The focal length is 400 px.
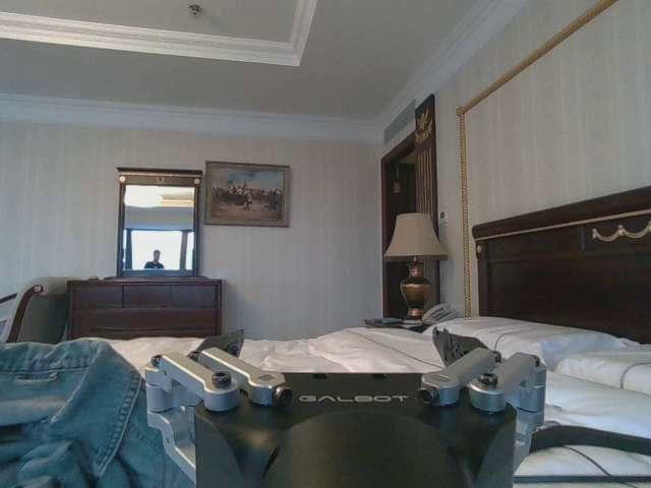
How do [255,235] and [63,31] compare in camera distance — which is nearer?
[63,31]

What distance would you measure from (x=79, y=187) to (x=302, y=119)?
2.176 metres

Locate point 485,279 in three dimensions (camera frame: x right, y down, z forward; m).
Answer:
(0.929, 0.187, 2.236)

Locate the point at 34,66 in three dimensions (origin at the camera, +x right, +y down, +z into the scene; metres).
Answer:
(-2.186, -1.369, 3.008)

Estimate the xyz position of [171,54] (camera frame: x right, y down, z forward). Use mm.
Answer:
(-1078, -1384, 2852)

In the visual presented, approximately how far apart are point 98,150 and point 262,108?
5.122ft

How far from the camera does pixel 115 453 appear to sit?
404 millimetres

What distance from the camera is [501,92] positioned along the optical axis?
2207 millimetres

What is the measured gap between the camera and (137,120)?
12.161ft

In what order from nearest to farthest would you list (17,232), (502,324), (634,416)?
1. (634,416)
2. (502,324)
3. (17,232)

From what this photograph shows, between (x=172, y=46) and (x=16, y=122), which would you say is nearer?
(x=172, y=46)

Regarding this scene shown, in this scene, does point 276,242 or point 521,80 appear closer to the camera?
point 521,80

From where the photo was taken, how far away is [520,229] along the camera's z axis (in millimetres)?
1955

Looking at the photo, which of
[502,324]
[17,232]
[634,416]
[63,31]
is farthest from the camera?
[17,232]

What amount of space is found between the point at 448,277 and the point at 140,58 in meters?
2.732

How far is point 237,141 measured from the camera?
3.882m

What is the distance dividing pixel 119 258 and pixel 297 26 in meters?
2.446

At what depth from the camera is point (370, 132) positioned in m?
4.155

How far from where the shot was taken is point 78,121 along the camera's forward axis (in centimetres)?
360.1

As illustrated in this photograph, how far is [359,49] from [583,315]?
2.238 meters

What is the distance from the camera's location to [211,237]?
3764 millimetres

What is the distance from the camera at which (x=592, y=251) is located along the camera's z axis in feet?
5.127

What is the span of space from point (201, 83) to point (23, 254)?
214.8cm
